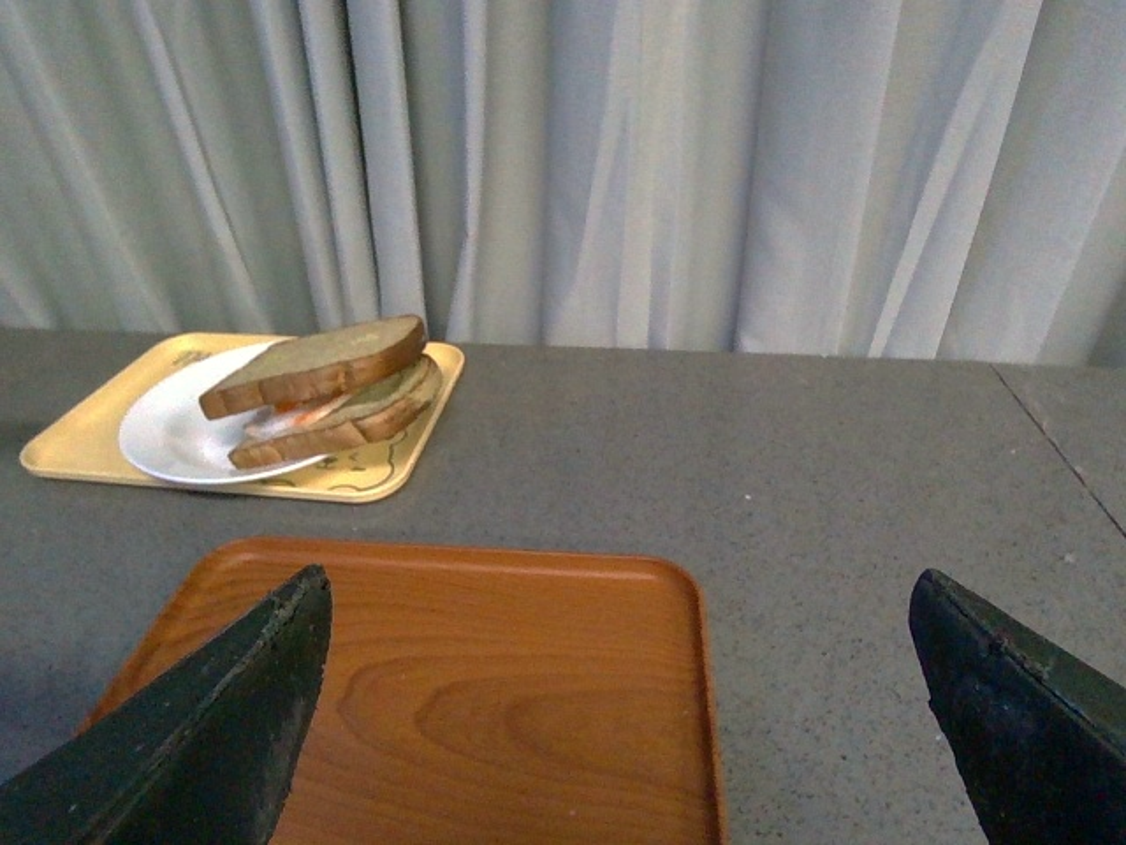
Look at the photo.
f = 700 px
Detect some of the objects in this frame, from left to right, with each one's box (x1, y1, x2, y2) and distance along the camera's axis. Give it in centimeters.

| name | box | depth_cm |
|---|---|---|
| white curtain | [0, 0, 1126, 364] | 54.7 |
| yellow tray | [21, 333, 464, 503] | 56.2 |
| brown wooden tray | [90, 539, 727, 845] | 35.8 |
| white plate | [118, 342, 324, 486] | 54.0 |
| sandwich | [199, 315, 442, 468] | 47.1 |

